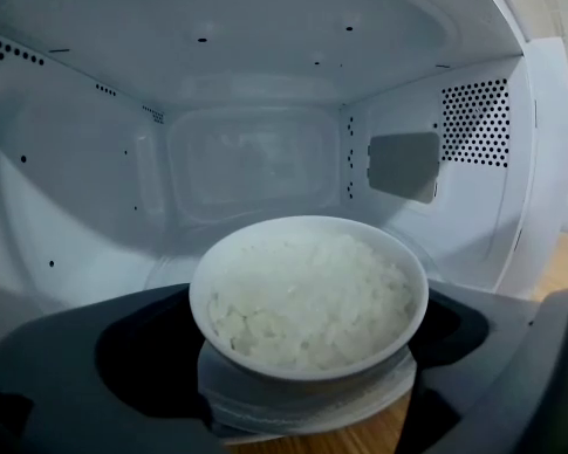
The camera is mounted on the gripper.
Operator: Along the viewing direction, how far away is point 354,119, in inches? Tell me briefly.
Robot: Roughly 8.9 inches.
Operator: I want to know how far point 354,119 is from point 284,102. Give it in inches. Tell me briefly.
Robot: 4.4 inches or so.
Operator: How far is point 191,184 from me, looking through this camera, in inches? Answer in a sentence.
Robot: The depth is 9.6 inches.
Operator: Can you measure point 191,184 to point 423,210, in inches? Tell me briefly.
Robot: About 11.7 inches apart.
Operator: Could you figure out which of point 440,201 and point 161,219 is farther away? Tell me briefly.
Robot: point 161,219
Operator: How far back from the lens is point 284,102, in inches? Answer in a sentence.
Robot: I'd estimate 8.7 inches.
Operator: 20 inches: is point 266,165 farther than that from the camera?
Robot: No
